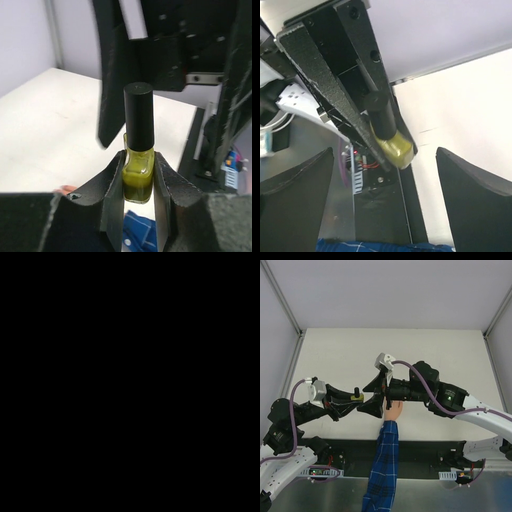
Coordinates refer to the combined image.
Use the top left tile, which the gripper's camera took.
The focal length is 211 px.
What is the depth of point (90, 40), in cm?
88.5
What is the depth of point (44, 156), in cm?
59.3
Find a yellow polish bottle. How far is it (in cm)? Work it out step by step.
Position in the image: (140, 179)
Edge pixels: (137, 202), (140, 82)
Span in pixels = √((140 - 137)² + (202 - 82)²) = 120 px
Physical span ≈ 6.5 cm
Depth = focal length · physical span / span in pixels = 211 · 6.5 / 120 = 11.4 cm
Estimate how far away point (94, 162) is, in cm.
59.5
